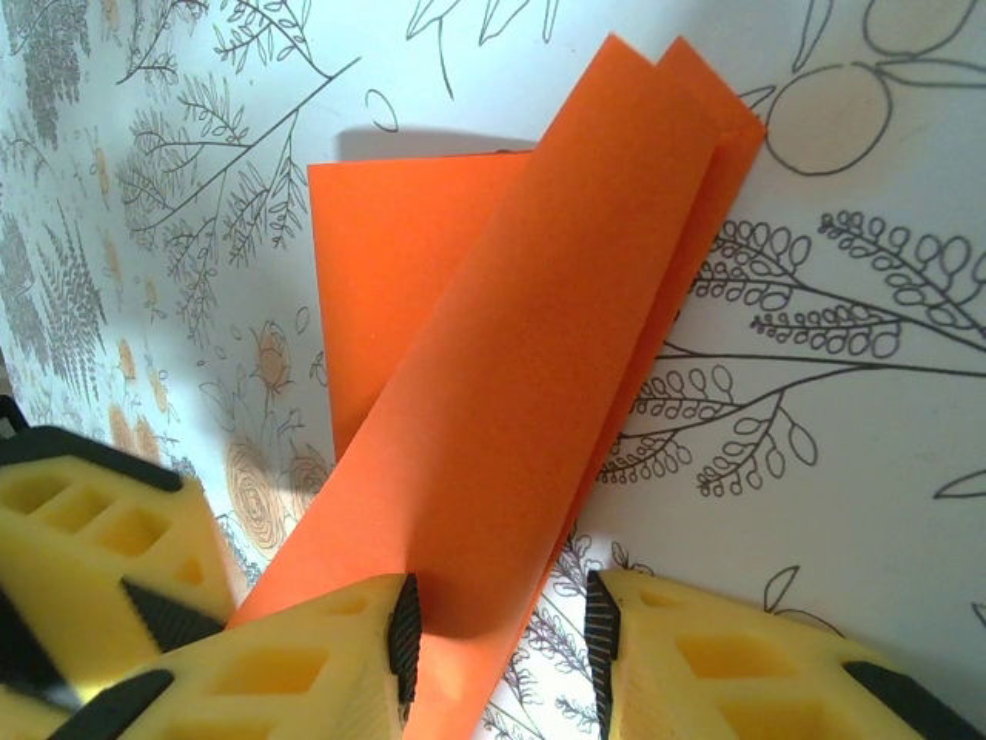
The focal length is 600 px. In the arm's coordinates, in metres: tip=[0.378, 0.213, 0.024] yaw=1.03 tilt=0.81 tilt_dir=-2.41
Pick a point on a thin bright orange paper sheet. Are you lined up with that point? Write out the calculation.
Thin bright orange paper sheet: pixel (563, 250)
Where the gripper would land, going straight down: (505, 598)
Offset right in the picture ≈ 0.011 m
Offset up in the picture ≈ 0.053 m
Picture right, in the arm's axes = (cos(yaw), sin(yaw)) = (cos(1.03), sin(1.03)) = (0.515, 0.857)
Picture up, in the arm's axes = (-sin(yaw), cos(yaw)) = (-0.857, 0.515)
Move = offset right · picture right + offset up · picture up = 0.011 · (0.515, 0.857) + 0.053 · (-0.857, 0.515) = (-0.040, 0.037) m
Target = tip + move = (0.378, 0.213) + (-0.040, 0.037) = (0.338, 0.250) m
Length of the move = √((-0.040)² + 0.037²) = 0.054 m
Lined up (within 0.02 m)? 0.054 ≥ 0.02, so no
